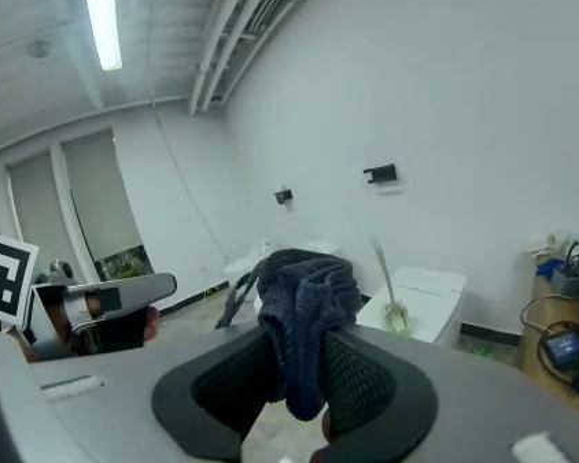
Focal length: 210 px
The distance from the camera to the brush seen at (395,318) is 0.72 m.
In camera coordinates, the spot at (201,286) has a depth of 2.73 m.
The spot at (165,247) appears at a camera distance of 2.49 m.
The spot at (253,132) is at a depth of 2.30 m.
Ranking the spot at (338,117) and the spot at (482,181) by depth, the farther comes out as the spot at (338,117).
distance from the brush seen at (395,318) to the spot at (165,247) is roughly 2.69 m
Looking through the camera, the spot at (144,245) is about 2.37 m away.
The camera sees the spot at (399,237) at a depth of 1.24 m.
